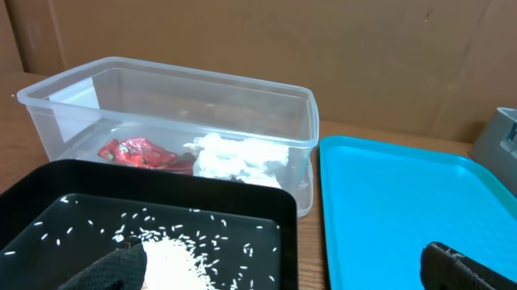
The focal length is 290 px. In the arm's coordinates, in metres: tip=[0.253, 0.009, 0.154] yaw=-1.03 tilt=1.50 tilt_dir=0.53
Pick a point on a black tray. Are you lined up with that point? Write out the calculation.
Black tray: pixel (67, 176)
Where the gripper would land if it went straight down: below the picture
Error right in the picture ≈ -0.216 m
Error up in the picture ≈ 0.193 m
Picture right, in the arm's axes = (cos(yaw), sin(yaw)) = (cos(-1.03), sin(-1.03)) = (0.515, -0.857)
Picture up, in the arm's axes = (-sin(yaw), cos(yaw)) = (0.857, 0.515)
Move = error right × picture right + error up × picture up = -0.216 × (0.515, -0.857) + 0.193 × (0.857, 0.515) = (0.054, 0.285) m
Goal = tip + move = (0.253, 0.009) + (0.054, 0.285) = (0.307, 0.294) m
Length of the move = √(0.054² + 0.285²) = 0.290 m
Lined up (within 0.02 m)? 0.290 ≥ 0.02, so no
